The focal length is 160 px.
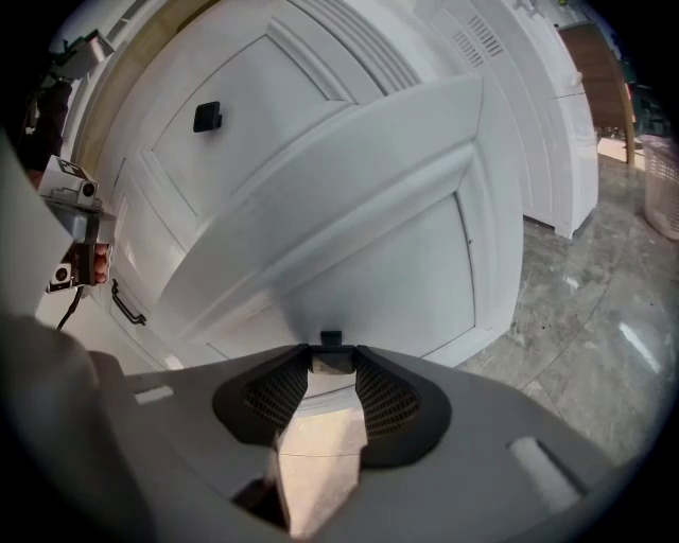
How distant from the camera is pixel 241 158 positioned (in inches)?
5.15

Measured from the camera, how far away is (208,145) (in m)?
0.119

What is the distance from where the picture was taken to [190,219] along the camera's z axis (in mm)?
148

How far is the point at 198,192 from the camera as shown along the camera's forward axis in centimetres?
13.9

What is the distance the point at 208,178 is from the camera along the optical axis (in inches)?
5.31

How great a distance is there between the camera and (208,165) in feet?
0.423
